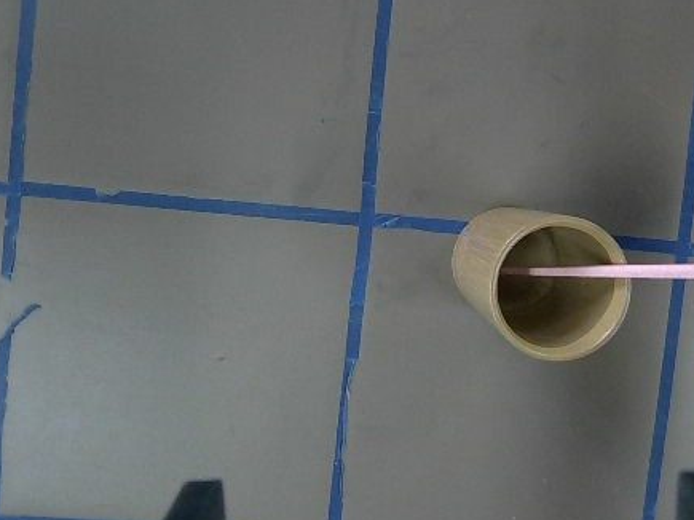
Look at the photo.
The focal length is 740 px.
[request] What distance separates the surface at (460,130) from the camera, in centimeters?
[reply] 52.5 centimeters
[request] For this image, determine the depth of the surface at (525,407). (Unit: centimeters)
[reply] 55.1 centimeters
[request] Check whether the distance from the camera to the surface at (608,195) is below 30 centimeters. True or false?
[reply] False
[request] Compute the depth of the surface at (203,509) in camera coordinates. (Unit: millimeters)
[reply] 136 millimeters
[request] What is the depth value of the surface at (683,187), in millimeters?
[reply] 532 millimeters
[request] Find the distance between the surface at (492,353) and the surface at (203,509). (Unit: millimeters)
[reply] 432 millimeters
